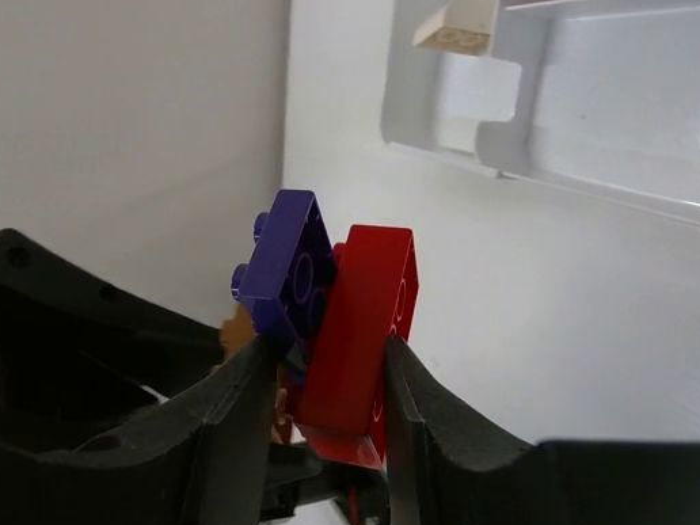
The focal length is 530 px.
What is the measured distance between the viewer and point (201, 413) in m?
0.088

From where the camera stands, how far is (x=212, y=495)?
80 millimetres

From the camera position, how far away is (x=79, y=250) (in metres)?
0.660

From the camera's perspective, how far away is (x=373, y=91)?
47.7cm

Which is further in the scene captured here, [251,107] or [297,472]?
[251,107]

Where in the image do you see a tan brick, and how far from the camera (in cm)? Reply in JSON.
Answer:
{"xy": [457, 25], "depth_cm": 29.9}

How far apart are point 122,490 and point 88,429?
13.2 centimetres

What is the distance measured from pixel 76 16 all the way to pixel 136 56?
70 mm

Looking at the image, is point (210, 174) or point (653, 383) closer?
point (653, 383)

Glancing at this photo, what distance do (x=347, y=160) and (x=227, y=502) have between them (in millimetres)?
466

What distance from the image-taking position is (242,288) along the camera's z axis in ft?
0.380

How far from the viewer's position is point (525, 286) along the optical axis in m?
0.313

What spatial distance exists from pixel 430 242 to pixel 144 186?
42.5 cm

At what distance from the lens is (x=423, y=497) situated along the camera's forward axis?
0.068 m

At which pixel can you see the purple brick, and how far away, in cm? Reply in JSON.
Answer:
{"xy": [290, 262], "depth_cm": 11.9}

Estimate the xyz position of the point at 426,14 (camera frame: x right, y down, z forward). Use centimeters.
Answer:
(5.2, -16.8, 36.3)

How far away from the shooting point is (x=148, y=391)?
0.736 feet

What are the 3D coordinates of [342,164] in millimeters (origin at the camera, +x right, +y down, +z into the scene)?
(-8, -99, 543)

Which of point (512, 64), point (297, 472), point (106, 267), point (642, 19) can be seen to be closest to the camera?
point (297, 472)
